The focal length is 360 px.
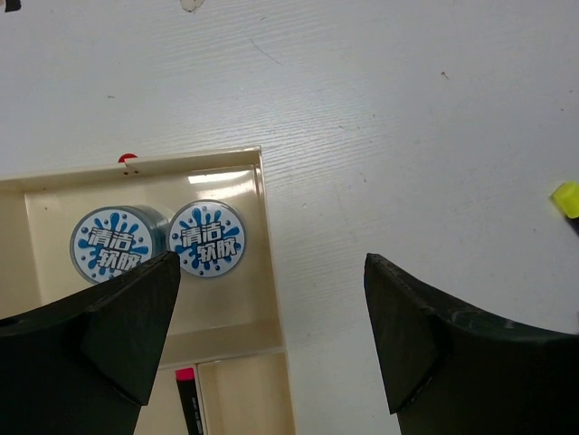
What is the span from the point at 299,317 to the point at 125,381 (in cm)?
27.8

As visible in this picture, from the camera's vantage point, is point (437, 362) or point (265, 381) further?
point (265, 381)

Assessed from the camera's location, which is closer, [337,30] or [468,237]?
[337,30]

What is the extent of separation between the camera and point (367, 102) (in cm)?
36.2

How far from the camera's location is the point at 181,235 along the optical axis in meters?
0.276

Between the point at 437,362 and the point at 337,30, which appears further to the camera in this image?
the point at 337,30

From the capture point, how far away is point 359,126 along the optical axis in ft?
1.189

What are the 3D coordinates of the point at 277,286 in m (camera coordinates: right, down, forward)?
(-0.005, 0.056, 0.302)

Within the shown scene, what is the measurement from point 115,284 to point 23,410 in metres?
0.043

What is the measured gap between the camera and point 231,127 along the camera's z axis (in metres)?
0.347

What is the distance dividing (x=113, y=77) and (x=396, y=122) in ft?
0.924

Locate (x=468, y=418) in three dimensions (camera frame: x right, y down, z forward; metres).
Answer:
(0.036, 0.039, 0.069)

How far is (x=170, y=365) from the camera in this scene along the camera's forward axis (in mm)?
283

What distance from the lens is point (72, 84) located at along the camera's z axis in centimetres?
32.8

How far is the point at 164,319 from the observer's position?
0.132 m

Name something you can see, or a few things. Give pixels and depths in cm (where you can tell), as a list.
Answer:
- rolls (209, 237): 27.8 cm
- pink-capped marker (191, 399)
- tray (264, 227)

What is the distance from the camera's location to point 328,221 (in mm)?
364

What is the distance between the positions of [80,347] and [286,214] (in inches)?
11.26
